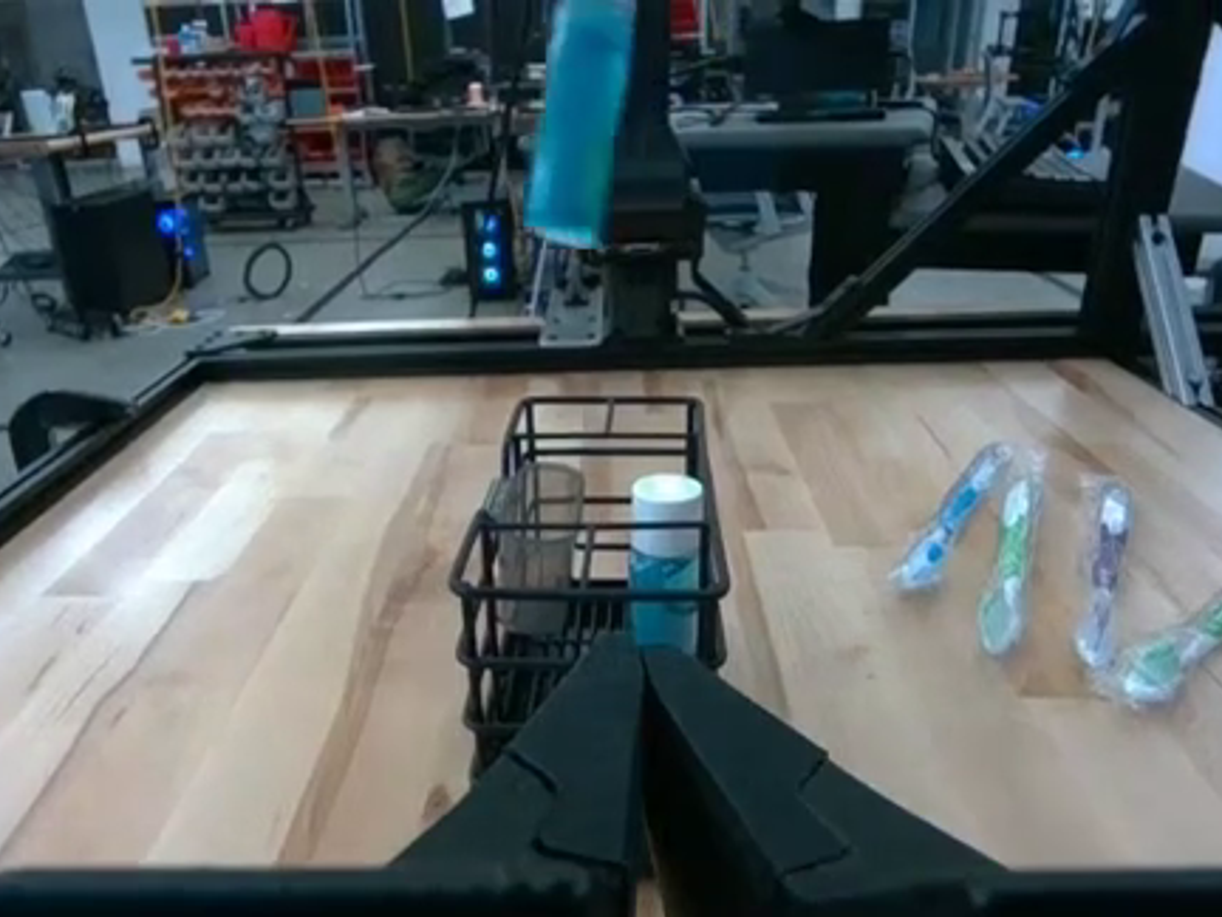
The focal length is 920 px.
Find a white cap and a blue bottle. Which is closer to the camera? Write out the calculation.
White cap: at (668, 493), depth ≈ 33.9 cm
Blue bottle: at (581, 208), depth ≈ 29.1 cm
Comparison: 29.1 < 33.9
Closer to the camera: blue bottle
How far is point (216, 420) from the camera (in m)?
0.74
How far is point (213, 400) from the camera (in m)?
0.79
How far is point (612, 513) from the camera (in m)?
0.56
